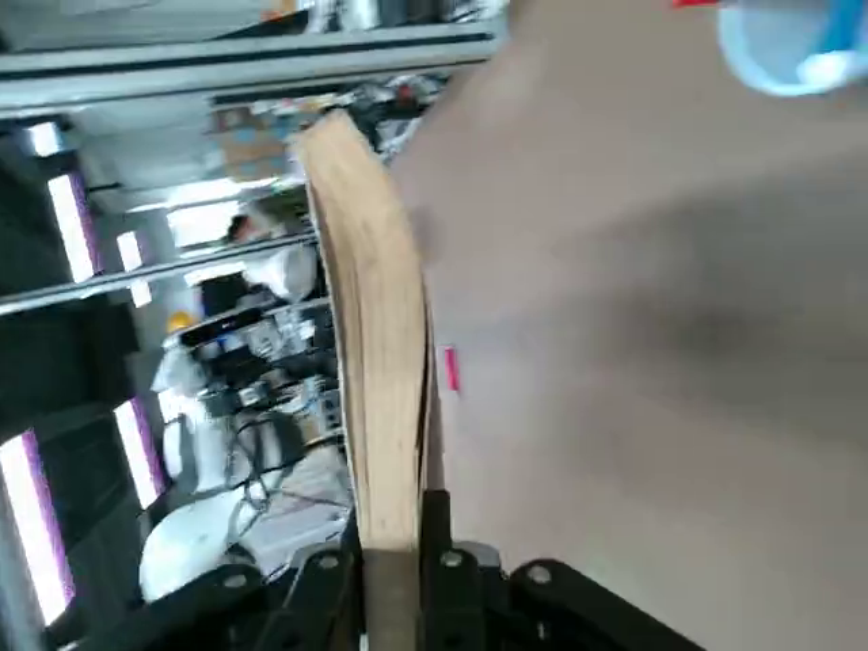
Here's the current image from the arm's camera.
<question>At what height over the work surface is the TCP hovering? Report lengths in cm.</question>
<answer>32.3 centimeters</answer>
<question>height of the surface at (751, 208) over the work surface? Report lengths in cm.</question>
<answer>0.0 centimeters</answer>
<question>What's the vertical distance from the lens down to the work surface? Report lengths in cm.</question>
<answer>35.1 centimeters</answer>
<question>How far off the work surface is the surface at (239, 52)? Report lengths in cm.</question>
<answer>29.8 centimeters</answer>
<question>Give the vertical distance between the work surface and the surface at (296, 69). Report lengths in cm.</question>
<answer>24.4 centimeters</answer>
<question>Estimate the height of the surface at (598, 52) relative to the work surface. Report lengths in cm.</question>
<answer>0.0 centimeters</answer>
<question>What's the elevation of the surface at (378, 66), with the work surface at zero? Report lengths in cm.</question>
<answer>15.3 centimeters</answer>
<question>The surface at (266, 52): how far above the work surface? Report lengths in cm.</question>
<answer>27.1 centimeters</answer>
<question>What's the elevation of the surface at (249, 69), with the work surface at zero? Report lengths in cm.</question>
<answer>29.3 centimeters</answer>
